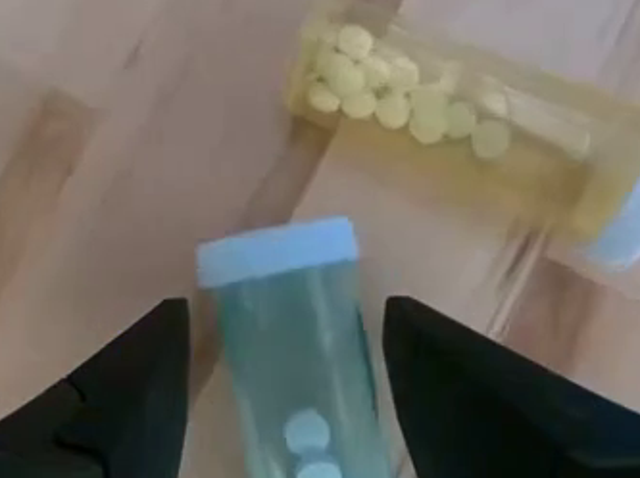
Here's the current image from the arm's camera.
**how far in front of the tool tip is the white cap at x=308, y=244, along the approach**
about 0.2 inches

